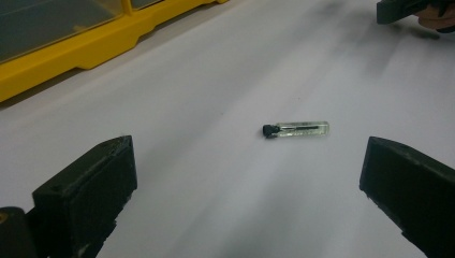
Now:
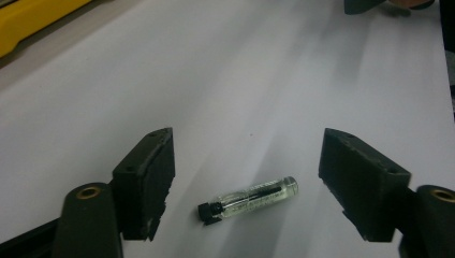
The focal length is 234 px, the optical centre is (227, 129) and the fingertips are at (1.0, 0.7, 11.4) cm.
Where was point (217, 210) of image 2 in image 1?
[275, 129]
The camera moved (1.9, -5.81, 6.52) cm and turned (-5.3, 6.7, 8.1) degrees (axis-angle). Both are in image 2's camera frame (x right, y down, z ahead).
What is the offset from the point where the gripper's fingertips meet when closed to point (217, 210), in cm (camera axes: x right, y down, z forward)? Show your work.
In image 1: (275, 129)
Lens distortion: small
Corrected for the turn = (275, 129) rotated by (5.3, -6.7, -8.1) degrees = (245, 103)
Disparity in y = 103 - 210 = -107 px
Pixels from centre = 103 - 129 = -26 px
Depth = (focal length * move down - pixels from centre * move ahead) / disparity = (234 * (-5.81) - (-26) * 6.52) / (-107) = (-1359.54 - (-169.52)) / (-107) = -1190.02 / (-107) = 11.1 cm
Right of the camera = (x - centre x) * depth / focal length = (217 - 227) * 11.1 / 234 = -0.5 cm
Down from the camera = (y - centre y) * depth / focal length = (210 - 129) * 11.1 / 234 = 3.8 cm
From the fingertips = (right, down, depth) - fingertips = (-0.5, 3.8, 11.1) - (1.0, 0.7, 11.4) = (-1.5, 3.1, -0.3) cm
Between the fingers? no
